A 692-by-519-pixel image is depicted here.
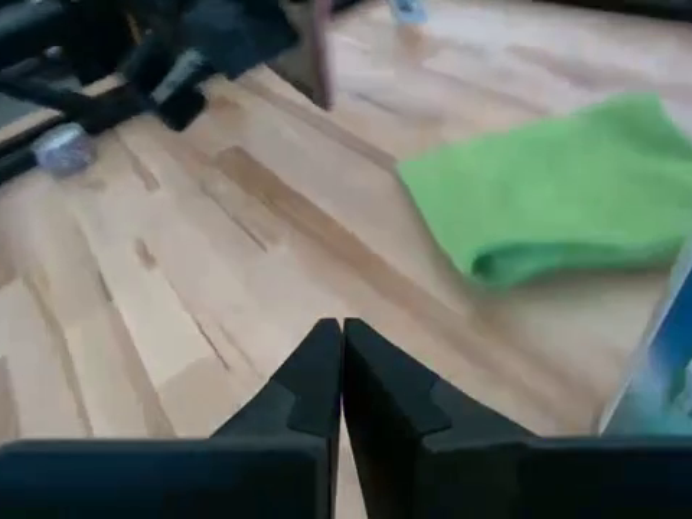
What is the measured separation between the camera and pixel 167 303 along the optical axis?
347mm

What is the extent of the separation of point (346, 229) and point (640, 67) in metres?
0.31

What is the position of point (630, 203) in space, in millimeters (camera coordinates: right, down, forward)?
(176, -34, 311)

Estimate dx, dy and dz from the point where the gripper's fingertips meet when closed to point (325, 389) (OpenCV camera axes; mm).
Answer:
(-2, 0, -40)

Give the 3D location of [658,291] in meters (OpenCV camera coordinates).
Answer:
(0.176, 0.019, 0.286)

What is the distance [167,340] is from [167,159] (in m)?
0.25

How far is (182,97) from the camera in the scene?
1.110ft

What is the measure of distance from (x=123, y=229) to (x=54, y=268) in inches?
2.77

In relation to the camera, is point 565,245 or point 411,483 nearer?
point 411,483

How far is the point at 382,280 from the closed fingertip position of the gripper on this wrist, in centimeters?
21.9

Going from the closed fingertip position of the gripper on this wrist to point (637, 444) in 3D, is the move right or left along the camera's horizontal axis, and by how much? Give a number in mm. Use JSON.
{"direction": "right", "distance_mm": 23}

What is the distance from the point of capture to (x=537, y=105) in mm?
435

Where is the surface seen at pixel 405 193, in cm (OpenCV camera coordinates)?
(4.7, -5.2, 38.5)

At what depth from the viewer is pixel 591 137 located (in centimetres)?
36.3

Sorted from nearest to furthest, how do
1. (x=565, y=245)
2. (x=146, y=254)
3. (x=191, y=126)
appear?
(x=565, y=245)
(x=146, y=254)
(x=191, y=126)

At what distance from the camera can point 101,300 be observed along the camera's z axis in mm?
363

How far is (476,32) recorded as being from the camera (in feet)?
1.83

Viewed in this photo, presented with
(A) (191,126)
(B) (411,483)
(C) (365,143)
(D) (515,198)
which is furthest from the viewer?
(A) (191,126)

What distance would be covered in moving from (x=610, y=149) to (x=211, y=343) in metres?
0.31

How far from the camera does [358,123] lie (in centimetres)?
47.1

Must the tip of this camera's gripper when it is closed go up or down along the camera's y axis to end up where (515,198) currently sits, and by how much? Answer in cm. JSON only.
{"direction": "up", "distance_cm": 6.1}

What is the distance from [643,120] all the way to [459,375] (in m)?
0.23

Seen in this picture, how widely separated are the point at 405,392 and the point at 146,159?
0.51 meters

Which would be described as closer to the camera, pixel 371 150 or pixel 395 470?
pixel 395 470

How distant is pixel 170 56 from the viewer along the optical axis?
0.33 meters

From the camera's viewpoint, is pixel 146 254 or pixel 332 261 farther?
pixel 146 254

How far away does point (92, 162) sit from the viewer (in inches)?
20.76
